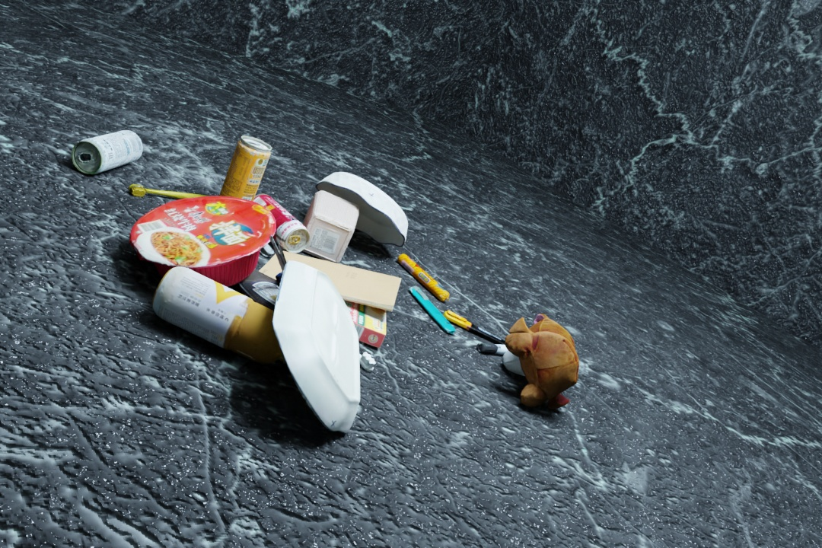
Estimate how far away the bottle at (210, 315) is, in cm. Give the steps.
Endpoints: (155, 292), (281, 352)
Actual span ≈ 16.7 cm
Span in pixels = sqrt((281 - 155)^2 + (352 - 292)^2) = 140 px
Focal length ≈ 700 px
Depth = focal length * actual span / span in pixels = 700 * 16.7 / 140 = 83.5 cm
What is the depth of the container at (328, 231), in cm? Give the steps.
Endpoints: (340, 197), (317, 256)
Actual span ≈ 11.4 cm
Span in pixels = sqrt((340 - 317)^2 + (256 - 197)^2) = 63 px
Depth = focal length * actual span / span in pixels = 700 * 11.4 / 63 = 126.7 cm
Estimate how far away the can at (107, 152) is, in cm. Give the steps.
Endpoints: (72, 162), (141, 140)
Actual span ≈ 12.5 cm
Span in pixels = sqrt((141 - 72)^2 + (162 - 140)^2) = 72 px
Depth = focal length * actual span / span in pixels = 700 * 12.5 / 72 = 121.5 cm
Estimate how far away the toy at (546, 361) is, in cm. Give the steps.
Endpoints: (540, 314), (540, 406)
Actual span ≈ 14.4 cm
Span in pixels = 406 - 314 = 92 px
Depth = focal length * actual span / span in pixels = 700 * 14.4 / 92 = 109.6 cm
